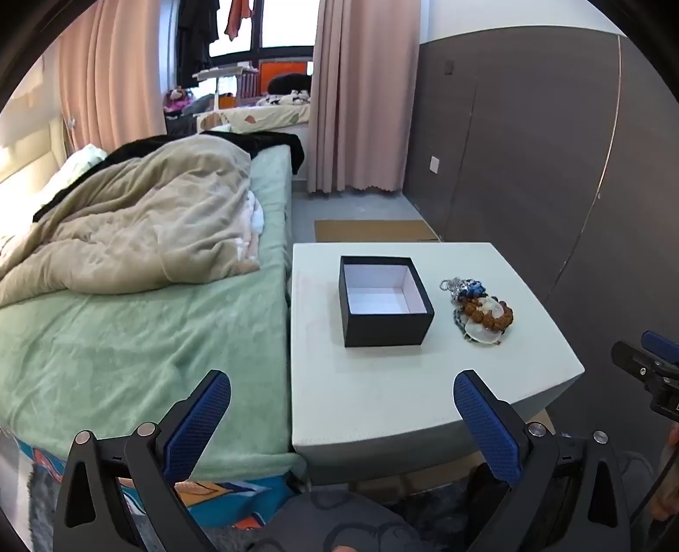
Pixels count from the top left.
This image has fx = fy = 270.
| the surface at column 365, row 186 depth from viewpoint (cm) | 186.5 |
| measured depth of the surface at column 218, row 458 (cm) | 19.9 |
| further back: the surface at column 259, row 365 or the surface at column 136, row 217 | surface at column 136, row 217 |
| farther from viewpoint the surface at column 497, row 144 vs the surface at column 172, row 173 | surface at column 497, row 144 |
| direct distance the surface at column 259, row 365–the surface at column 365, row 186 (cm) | 175.8 |
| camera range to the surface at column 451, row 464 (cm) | 54.7 |
